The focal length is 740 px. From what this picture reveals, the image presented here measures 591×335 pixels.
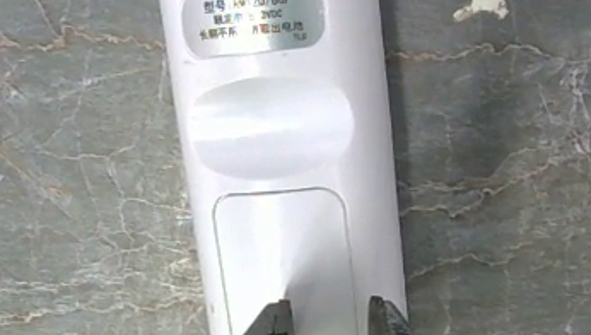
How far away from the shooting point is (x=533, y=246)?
0.533ft

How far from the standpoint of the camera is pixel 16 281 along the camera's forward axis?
191 mm

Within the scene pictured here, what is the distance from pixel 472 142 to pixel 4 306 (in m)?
0.126

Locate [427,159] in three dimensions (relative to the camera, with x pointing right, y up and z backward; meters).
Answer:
(0.030, 0.002, -0.164)

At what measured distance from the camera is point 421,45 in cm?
16.0

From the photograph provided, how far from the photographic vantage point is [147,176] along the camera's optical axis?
0.178 m

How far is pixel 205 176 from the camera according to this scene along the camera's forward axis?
0.156 m

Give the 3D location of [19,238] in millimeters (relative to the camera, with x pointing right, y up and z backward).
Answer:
(-69, -18, -188)

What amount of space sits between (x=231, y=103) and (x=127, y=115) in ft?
0.125

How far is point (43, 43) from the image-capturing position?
0.177 m

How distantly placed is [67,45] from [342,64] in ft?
0.228

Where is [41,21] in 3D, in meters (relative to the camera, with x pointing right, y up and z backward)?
(-0.058, 0.033, -0.176)

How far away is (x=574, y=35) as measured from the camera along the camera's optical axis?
0.502 feet

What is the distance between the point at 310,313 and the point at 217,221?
2.7cm

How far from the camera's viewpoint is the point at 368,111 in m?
0.148

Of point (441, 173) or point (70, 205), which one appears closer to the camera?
point (441, 173)

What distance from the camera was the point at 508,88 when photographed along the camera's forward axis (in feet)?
0.517

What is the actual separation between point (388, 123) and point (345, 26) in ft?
0.074

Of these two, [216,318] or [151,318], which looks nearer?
[216,318]

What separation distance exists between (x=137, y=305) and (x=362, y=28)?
0.295ft
